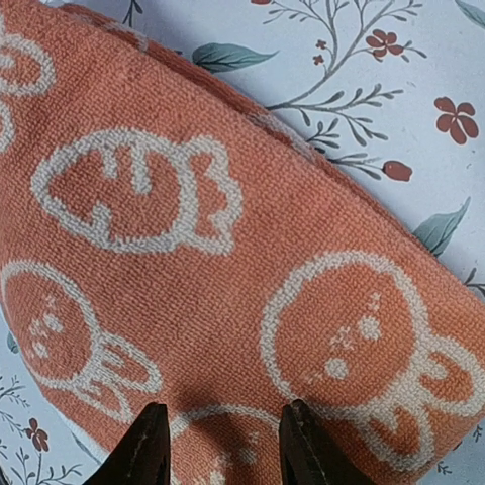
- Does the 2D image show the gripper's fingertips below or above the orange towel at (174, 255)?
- In the 2D image, the gripper's fingertips are below the orange towel at (174, 255).
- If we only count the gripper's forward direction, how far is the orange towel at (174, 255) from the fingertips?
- 0.026 m along the approach axis.
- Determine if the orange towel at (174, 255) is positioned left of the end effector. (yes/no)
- yes
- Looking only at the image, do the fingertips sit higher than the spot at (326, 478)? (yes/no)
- Yes.
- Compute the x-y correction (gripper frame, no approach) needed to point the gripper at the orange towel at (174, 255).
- Move the gripper 0.014 m left and 0.041 m up.
